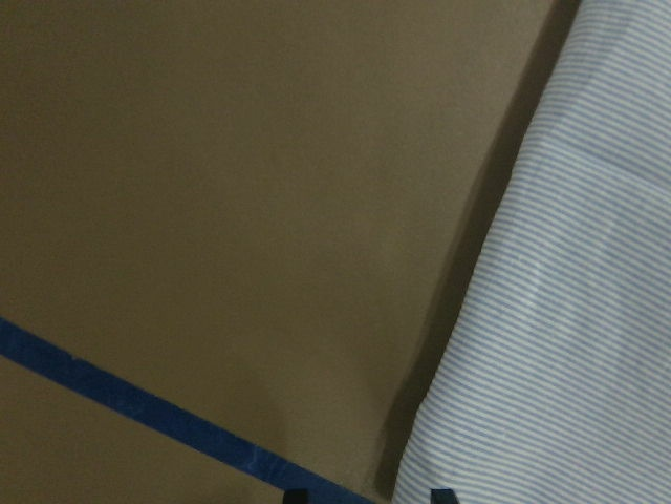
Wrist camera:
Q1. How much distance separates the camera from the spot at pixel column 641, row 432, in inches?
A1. about 7.6 in

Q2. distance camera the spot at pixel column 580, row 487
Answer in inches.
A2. about 7.5 in

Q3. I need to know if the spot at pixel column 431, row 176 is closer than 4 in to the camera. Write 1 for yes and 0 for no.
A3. 0

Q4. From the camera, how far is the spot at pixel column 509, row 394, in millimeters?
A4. about 180 mm

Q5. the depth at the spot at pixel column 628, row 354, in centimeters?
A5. about 18.9 cm

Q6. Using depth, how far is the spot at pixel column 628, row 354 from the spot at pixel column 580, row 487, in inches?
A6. about 2.2 in

